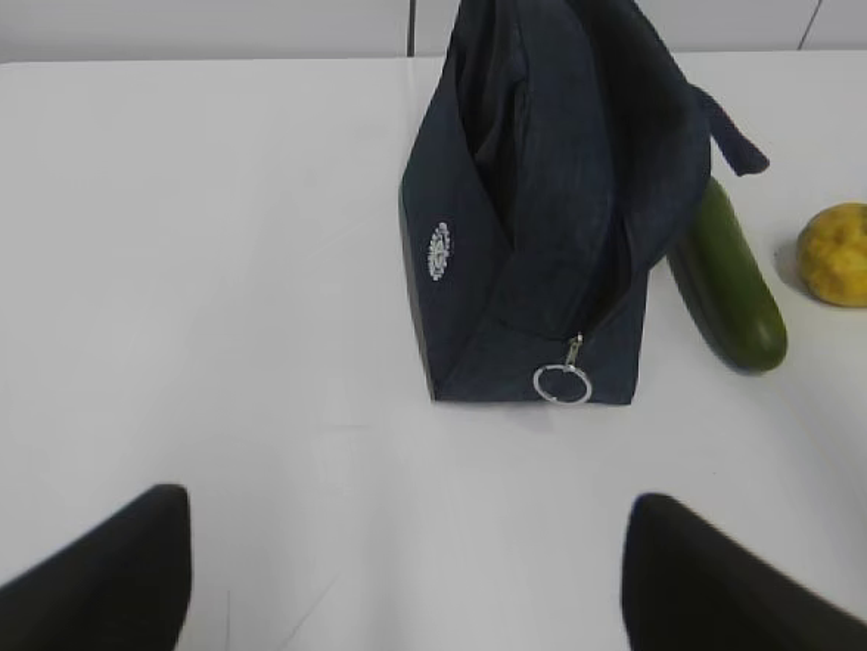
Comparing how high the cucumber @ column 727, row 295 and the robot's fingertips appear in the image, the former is higher.
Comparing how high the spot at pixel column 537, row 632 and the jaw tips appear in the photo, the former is lower.
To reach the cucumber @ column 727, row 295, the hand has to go right.
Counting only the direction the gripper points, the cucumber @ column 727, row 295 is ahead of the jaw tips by 24.4 centimetres.
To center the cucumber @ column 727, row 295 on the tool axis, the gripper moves 16.0 centimetres right and 3.7 centimetres down.
